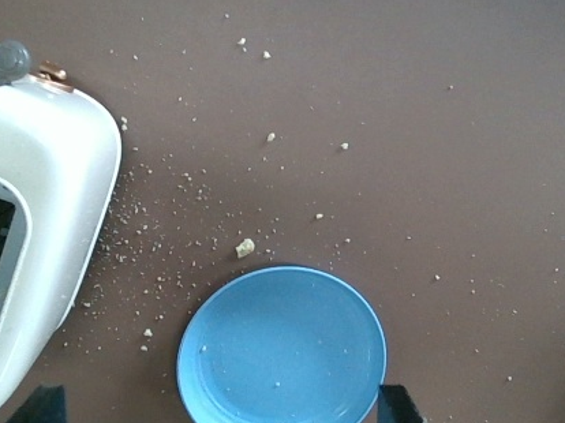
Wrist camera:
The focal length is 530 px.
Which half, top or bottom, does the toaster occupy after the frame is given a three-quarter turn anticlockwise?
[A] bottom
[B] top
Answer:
[B] top
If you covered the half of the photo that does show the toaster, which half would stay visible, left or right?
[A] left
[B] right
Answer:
[B] right
